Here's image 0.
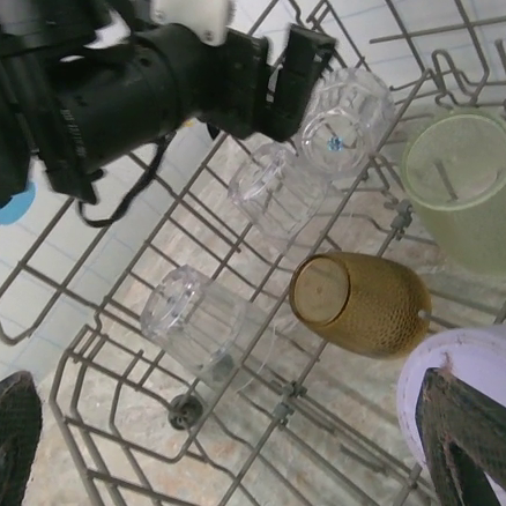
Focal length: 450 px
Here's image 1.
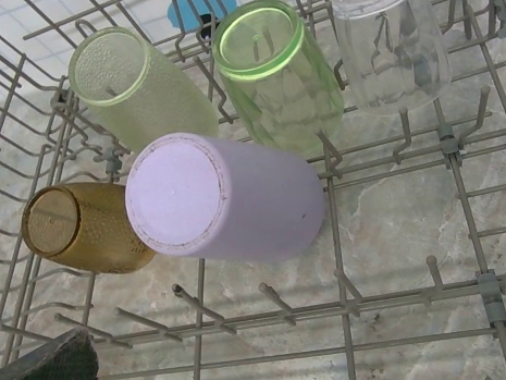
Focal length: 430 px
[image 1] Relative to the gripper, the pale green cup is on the left.
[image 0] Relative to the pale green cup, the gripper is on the left.
